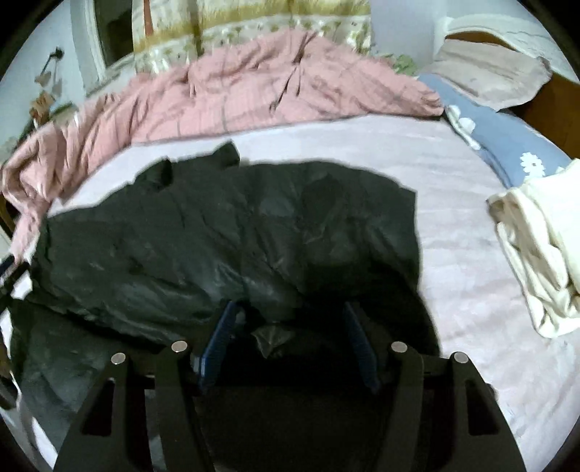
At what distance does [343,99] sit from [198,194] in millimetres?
362

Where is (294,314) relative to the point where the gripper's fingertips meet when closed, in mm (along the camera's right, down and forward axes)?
(2, 5, 1)

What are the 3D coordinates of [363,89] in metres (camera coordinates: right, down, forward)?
(0.154, -0.321, 0.359)

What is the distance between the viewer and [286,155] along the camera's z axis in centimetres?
31.6

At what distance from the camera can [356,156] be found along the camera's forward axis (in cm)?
29.9

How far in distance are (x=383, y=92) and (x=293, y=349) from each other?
0.480 meters

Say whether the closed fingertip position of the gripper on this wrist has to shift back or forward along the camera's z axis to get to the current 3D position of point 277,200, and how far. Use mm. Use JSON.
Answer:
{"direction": "forward", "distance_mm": 40}

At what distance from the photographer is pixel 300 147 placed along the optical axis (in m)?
0.328

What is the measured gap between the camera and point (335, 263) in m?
0.137

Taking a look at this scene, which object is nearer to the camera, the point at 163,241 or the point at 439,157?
the point at 163,241

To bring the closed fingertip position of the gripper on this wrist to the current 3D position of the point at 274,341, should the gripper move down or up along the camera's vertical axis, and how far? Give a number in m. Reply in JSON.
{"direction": "down", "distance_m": 0.021}

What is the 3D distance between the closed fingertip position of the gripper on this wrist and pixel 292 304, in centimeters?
0.2

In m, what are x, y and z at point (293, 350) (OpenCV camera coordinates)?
(0.002, 0.062, 0.121)

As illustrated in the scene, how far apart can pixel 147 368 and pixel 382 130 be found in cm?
44.7

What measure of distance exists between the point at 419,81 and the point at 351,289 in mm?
530

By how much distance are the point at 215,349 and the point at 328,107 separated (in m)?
0.446

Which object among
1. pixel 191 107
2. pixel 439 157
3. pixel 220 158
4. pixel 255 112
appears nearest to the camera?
pixel 220 158

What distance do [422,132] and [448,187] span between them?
0.182 metres

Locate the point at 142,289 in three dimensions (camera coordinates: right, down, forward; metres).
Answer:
(-0.110, 0.034, 0.139)

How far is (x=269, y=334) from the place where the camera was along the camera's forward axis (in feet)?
0.415

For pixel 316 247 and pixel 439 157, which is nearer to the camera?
pixel 316 247

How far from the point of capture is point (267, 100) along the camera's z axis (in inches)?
14.34

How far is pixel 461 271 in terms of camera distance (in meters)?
0.166

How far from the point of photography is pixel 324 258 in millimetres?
139

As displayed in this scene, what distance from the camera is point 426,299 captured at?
0.155 meters

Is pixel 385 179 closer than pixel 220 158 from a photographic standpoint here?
Yes

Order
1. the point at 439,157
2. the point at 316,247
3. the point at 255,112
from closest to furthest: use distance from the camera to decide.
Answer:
1. the point at 316,247
2. the point at 439,157
3. the point at 255,112
